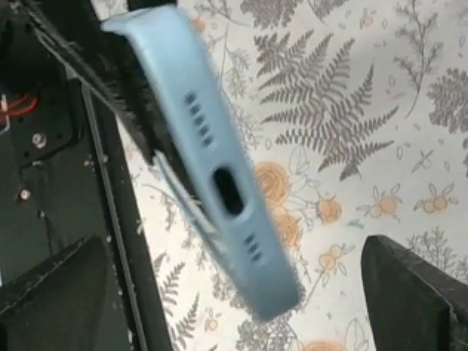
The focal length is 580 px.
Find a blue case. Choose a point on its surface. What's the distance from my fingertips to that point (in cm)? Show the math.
Where the fingertips would meet: at (229, 253), depth ≈ 14.9 cm
Blue case: at (236, 227), depth ≈ 12.1 cm
Ahead = object depth − fingertip depth = 12.1 − 14.9 = -2.8 cm
Right of the fingertips ≈ 0.2 cm
Down from the fingertips ≈ -0.9 cm
Straight-line distance = √(ahead² + right² + down²) = √((-2.8)² + 0.2² + (-0.9)²) = 2.9 cm
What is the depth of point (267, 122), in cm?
48.4
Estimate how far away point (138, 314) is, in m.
0.48
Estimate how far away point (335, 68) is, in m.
0.47
